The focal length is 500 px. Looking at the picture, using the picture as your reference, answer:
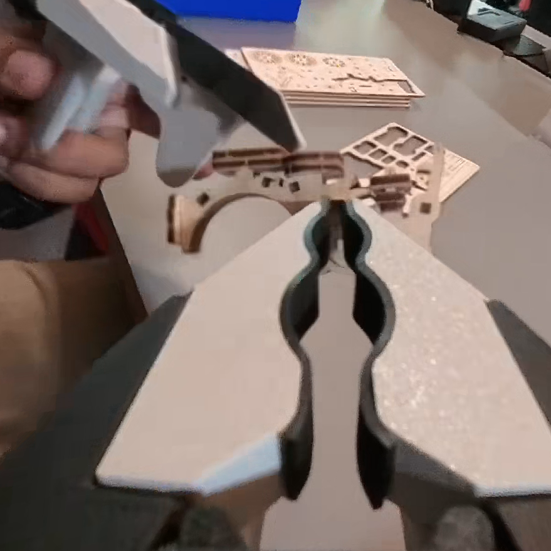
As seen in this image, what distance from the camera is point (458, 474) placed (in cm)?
6.4

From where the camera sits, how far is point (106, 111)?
23.7 cm

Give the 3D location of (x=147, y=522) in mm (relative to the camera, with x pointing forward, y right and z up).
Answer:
(64, -14, -29)

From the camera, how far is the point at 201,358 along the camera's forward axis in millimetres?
85

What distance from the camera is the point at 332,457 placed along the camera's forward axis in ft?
0.69

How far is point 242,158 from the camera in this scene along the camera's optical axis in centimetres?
16.2

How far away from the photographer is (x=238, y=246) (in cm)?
29.9

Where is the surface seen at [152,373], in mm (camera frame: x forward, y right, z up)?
(83, -18, -15)

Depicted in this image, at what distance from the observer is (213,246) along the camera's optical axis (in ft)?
0.98

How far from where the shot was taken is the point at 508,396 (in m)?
0.07

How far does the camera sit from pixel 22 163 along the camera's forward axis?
0.23 m
